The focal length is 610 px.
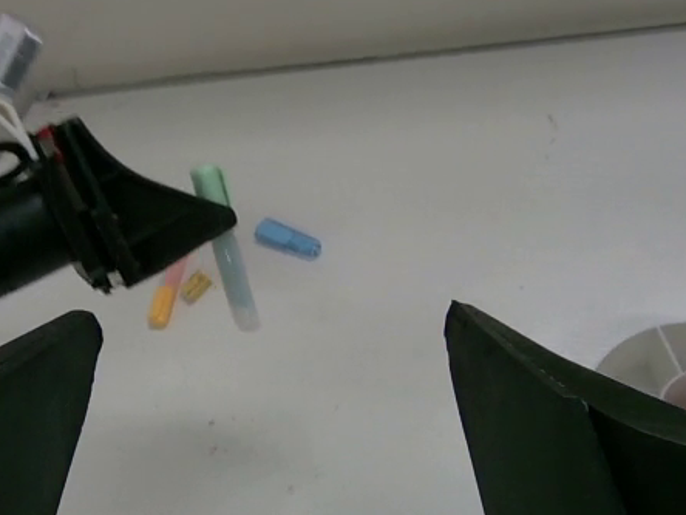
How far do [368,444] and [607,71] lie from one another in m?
0.476

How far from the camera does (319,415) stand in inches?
22.48

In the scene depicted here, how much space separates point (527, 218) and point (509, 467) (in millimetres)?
534

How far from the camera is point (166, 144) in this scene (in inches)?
32.98

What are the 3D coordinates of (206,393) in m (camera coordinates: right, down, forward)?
(-0.139, 0.138, 0.615)

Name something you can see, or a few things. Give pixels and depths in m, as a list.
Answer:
- yellow-orange marker [163,303]: 0.675 m

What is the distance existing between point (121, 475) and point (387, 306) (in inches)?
12.27

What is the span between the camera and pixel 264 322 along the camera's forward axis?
63.9cm

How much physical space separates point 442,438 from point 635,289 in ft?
0.697

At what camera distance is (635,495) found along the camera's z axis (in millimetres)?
72

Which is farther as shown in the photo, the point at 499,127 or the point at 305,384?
the point at 499,127

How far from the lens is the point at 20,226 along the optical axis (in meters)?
0.311

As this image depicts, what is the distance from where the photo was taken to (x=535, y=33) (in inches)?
29.55

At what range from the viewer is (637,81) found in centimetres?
66.7

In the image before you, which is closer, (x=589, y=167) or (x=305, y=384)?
(x=305, y=384)

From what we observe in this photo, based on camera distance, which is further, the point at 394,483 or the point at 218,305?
the point at 218,305

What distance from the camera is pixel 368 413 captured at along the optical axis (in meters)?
0.559

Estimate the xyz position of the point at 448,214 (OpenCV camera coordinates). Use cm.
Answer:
(10.9, -4.5, 64.7)
